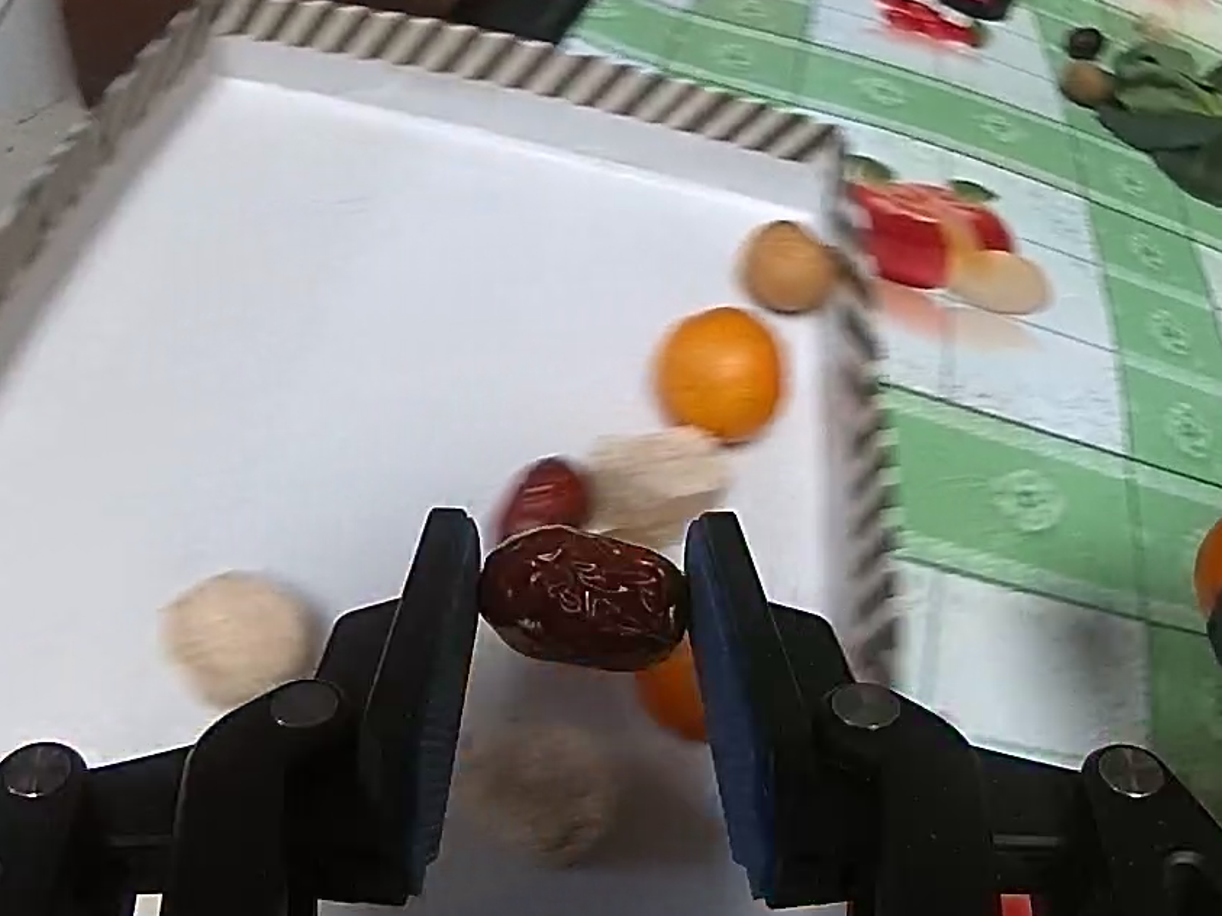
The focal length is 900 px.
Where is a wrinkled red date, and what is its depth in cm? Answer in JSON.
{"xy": [592, 600], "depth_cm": 11.7}
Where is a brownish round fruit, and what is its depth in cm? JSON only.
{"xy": [786, 267], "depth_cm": 25.7}
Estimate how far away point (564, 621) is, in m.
0.12
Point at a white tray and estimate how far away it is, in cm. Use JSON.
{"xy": [335, 287], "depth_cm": 24.6}
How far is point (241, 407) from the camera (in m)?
0.21
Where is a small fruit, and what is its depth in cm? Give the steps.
Location: (721, 358)
Edges: (660, 348), (782, 394)
Size in pixels = √((782 - 660)² + (394 - 348)²) = 130 px
Physical size ≈ 3.3 cm
Distance = focal length × physical size / size in pixels = 900 × 3.3 / 130 = 22.8 cm
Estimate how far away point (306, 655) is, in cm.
16.1
